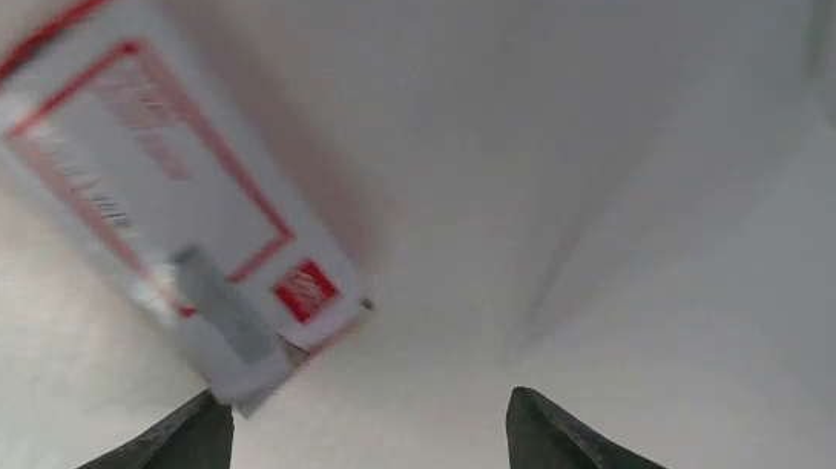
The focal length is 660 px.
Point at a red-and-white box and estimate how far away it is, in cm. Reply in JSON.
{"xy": [102, 115], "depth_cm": 11.3}
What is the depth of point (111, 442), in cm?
15.2
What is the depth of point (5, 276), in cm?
13.1
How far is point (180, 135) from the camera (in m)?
0.117
